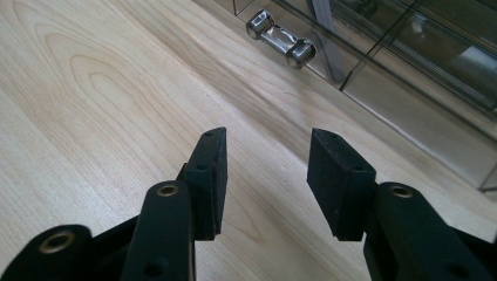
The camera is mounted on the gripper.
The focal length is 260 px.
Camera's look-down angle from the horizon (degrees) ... 70
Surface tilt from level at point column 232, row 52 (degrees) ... 0
